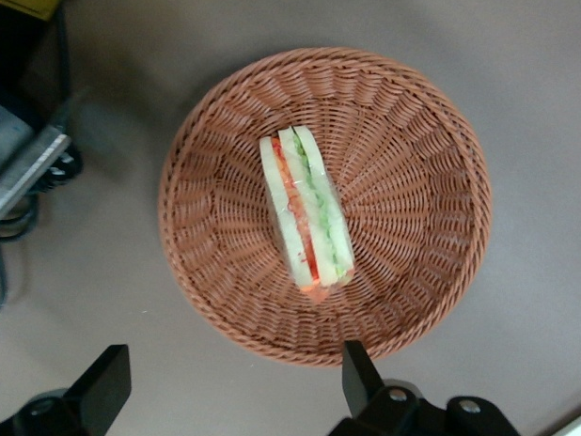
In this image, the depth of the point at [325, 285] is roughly 26 centimetres.
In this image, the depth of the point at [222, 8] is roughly 33 centimetres.
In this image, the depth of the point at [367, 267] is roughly 38 centimetres.
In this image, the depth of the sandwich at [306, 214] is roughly 28 centimetres.
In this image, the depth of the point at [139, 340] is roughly 43 centimetres.
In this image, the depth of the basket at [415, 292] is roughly 36 centimetres.
